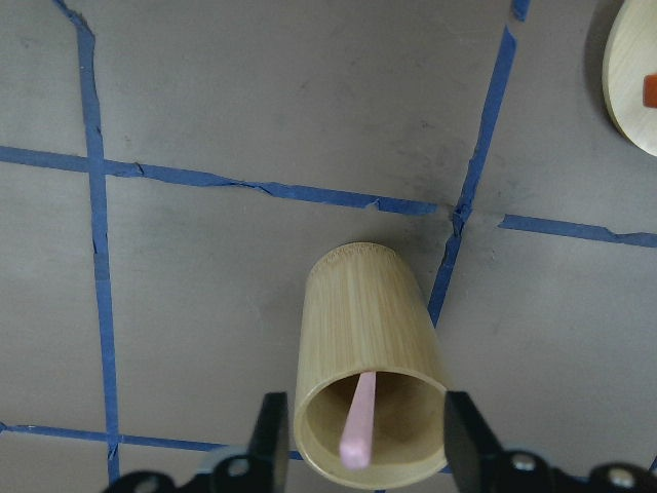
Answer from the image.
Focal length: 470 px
Assess if the point at <106, 331> is at a larger distance from the camera than the point at <408, 437>. Yes or no?
=> Yes
How far back from the lens is the point at <37, 243> (cm)?
=> ~31.9 centimetres
Give the depth of the point at <436, 41> relative to the camera. Answer in cm.
=> ~26.7 centimetres
What is the depth value of the point at <389, 391> (cm)?
=> ~30.0 centimetres
